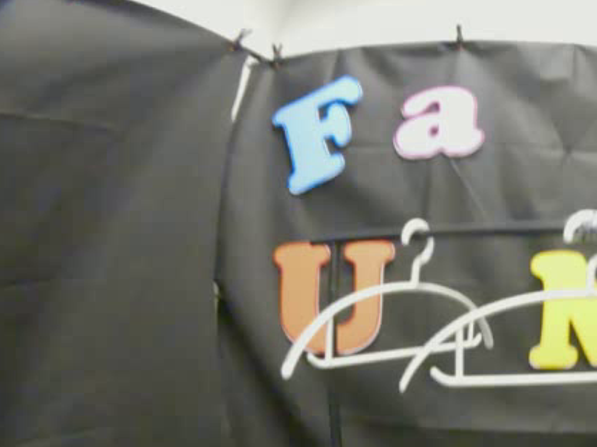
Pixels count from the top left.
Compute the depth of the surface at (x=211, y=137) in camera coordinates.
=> 1.201 m
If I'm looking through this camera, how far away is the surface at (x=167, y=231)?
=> 1.103 m
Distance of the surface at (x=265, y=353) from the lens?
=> 1.063 m
